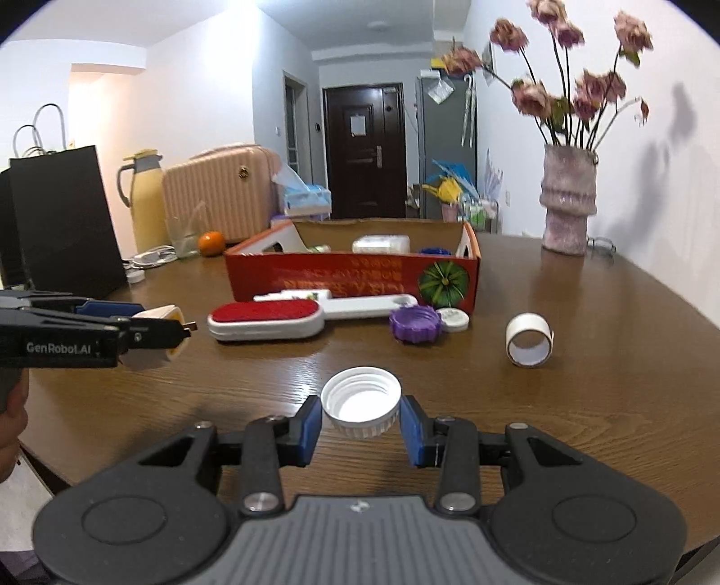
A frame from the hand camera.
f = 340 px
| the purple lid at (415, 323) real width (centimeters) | 5.2 |
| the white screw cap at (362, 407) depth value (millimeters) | 141 |
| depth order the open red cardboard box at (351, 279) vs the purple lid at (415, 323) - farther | open red cardboard box |
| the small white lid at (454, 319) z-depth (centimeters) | 35.1 |
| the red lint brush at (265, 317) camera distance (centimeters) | 33.6 |
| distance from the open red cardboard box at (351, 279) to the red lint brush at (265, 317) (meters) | 0.112 |
